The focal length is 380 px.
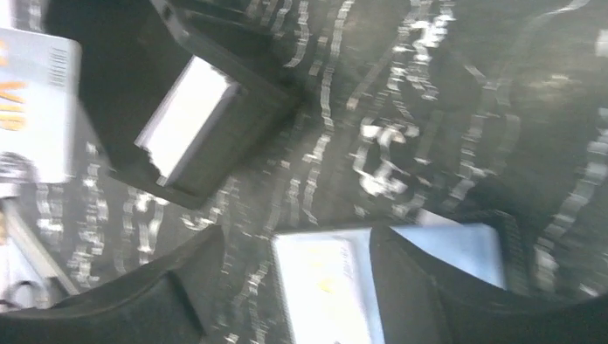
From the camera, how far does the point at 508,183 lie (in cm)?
17.6

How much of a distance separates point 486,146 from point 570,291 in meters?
0.07

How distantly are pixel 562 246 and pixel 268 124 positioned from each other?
0.17 meters

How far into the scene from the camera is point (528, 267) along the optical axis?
0.17m

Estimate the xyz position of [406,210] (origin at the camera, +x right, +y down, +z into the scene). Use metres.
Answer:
(0.056, 0.021, 0.207)

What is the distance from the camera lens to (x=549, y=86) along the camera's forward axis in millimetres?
162

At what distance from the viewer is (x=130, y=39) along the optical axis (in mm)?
321

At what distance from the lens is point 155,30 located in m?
0.32

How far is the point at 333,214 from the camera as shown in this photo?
0.24 m

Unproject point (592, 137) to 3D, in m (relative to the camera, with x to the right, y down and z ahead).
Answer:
(0.118, -0.014, 0.155)

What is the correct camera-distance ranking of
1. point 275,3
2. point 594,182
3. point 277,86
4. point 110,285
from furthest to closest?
point 275,3
point 277,86
point 594,182
point 110,285

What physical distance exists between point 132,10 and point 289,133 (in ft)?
0.59

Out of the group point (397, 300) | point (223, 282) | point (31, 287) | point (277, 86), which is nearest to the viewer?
point (397, 300)

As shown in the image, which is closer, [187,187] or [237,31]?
[237,31]

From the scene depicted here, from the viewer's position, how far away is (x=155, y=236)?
14.37 inches

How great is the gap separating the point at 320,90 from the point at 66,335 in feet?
0.66

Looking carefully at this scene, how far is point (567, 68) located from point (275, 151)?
6.55 inches

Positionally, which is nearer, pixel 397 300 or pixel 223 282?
pixel 397 300

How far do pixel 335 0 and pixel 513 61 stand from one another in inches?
4.00

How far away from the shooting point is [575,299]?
16.5cm

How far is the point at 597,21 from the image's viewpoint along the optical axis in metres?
0.15

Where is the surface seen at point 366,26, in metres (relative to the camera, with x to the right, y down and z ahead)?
(0.034, -0.079, 0.209)

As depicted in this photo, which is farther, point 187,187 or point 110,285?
point 187,187
